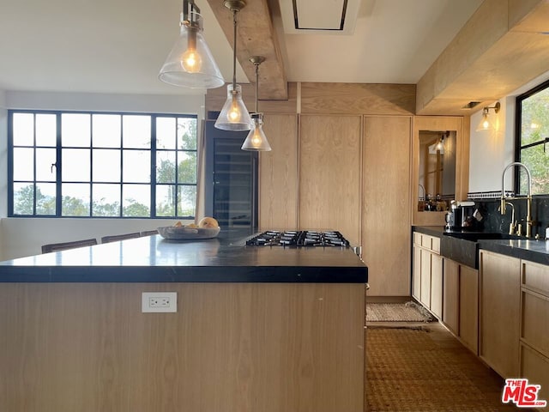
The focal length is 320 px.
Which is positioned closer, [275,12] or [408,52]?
[275,12]

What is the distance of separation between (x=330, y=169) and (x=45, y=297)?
10.3 feet

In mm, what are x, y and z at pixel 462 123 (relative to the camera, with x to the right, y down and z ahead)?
(2182, -959, 3754)

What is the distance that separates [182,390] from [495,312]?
1.91m

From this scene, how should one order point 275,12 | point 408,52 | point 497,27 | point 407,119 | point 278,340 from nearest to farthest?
1. point 278,340
2. point 497,27
3. point 275,12
4. point 408,52
5. point 407,119

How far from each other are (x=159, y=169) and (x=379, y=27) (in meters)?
3.29

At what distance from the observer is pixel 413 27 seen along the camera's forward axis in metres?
2.49

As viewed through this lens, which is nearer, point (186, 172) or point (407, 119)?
point (407, 119)

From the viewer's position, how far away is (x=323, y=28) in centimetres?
229

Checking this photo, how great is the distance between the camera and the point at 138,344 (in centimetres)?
108

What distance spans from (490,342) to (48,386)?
2.35 meters

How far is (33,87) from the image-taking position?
421 cm

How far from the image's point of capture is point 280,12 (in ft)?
7.42

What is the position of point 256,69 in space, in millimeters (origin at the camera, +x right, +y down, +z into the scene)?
(-146, -1127, 2686)

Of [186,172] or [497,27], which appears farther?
[186,172]

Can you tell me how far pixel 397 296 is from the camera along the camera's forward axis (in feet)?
12.5

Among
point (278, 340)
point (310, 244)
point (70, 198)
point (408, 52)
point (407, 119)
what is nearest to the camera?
point (278, 340)

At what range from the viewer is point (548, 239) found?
85.0 inches

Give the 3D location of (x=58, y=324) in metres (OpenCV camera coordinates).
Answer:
(-0.71, 0.39, 1.07)

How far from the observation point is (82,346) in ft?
3.51

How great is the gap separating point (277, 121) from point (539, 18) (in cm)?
248

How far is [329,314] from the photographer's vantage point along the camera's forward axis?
1.07 metres

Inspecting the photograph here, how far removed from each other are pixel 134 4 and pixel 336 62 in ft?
6.03
